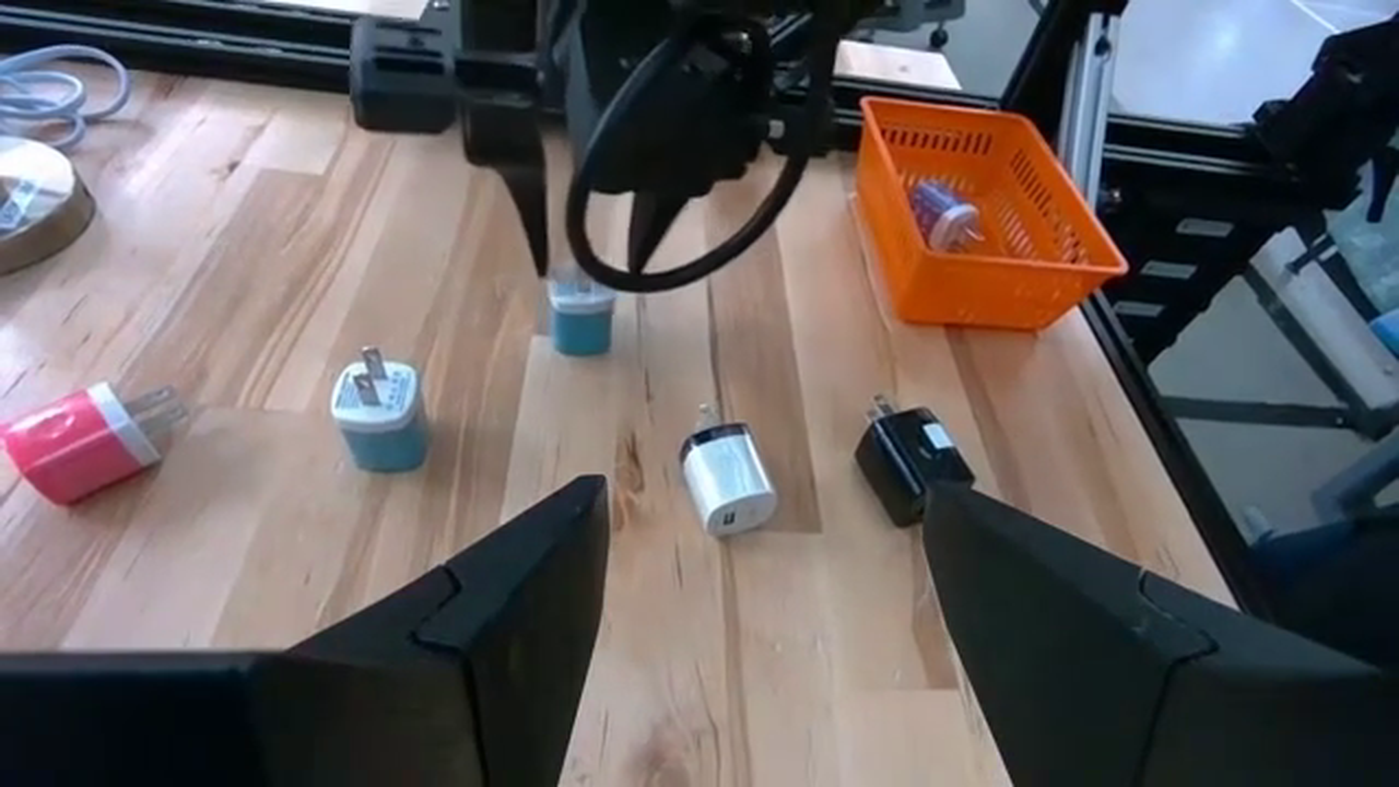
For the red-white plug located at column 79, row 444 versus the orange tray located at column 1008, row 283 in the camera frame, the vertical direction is down.
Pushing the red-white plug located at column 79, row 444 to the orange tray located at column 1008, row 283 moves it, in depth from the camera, farther
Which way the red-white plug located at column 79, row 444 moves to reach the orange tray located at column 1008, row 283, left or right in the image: right.
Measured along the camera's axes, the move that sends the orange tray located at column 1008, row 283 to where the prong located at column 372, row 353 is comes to 277 millimetres to the left, 42 millimetres down and 99 millimetres back.
